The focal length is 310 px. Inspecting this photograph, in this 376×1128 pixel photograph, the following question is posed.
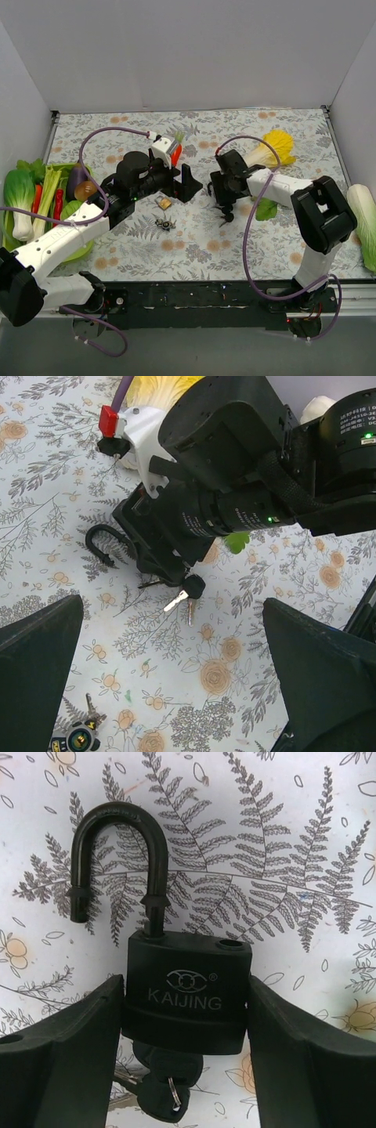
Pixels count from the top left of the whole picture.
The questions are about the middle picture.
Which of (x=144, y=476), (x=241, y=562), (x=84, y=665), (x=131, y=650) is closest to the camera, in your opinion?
(x=144, y=476)

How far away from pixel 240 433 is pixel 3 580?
293 mm

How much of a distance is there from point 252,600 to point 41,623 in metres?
0.361

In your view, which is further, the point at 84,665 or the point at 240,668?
the point at 240,668

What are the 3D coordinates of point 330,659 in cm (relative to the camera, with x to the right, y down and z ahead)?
(4.0, 2.7, 8.7)

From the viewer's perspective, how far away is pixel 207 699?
363 mm

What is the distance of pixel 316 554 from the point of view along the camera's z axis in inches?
20.05

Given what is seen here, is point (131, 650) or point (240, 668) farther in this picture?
point (240, 668)

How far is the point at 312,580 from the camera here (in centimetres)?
48.7

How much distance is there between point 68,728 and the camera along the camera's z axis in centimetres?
30.3

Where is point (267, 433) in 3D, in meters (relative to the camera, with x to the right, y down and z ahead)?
(0.046, -0.075, 0.179)

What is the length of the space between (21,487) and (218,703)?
35.9 cm

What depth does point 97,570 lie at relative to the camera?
37.1 cm

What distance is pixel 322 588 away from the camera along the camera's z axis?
48.8 centimetres

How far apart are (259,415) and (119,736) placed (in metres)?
0.321

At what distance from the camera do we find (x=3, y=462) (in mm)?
377

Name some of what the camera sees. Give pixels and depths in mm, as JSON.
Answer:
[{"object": "shackle", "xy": [103, 544], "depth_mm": 385}]

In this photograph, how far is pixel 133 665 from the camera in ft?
1.138
